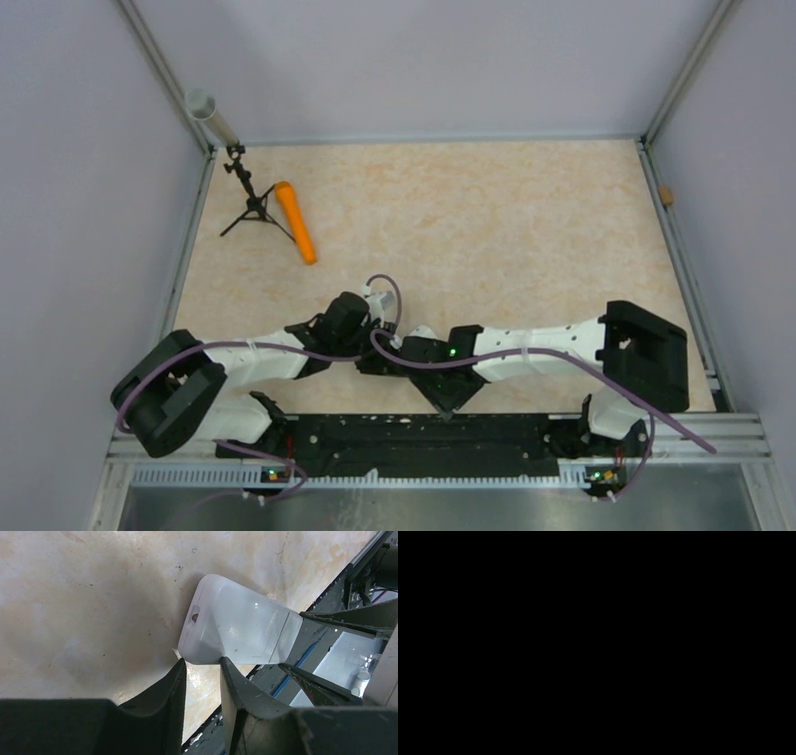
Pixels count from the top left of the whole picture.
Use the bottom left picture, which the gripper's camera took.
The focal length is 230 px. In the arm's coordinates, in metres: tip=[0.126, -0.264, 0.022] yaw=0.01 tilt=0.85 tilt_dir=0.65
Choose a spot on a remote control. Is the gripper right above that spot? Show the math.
Remote control: at (236, 624)
Where the gripper would land: (204, 662)
Gap right in the image ≈ 0.023 m
Gap up in the image ≈ 0.022 m
Image right, in the arm's axes = (cos(yaw), sin(yaw)) = (cos(0.01), sin(0.01)) = (1.000, 0.010)
Image up, in the arm's axes = (-sin(yaw), cos(yaw)) = (-0.010, 1.000)
Move = gap right * image right + gap up * image up = 0.023 * (1.000, 0.010) + 0.022 * (-0.010, 1.000) = (0.023, 0.022) m
Target = tip + move = (0.126, -0.264) + (0.023, 0.022) = (0.149, -0.242) m
Distance to move = sqrt(0.023^2 + 0.022^2) = 0.032 m
Lined up (within 0.02 m)? 0.032 >= 0.02, so no
